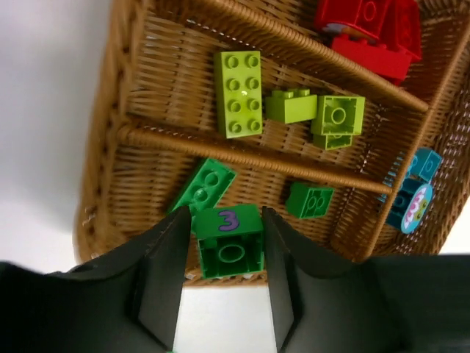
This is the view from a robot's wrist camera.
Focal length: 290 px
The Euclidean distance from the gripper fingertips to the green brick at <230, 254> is 2.1 cm.
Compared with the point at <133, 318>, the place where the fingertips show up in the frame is higher.
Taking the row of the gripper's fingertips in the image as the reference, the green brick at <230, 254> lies below it.
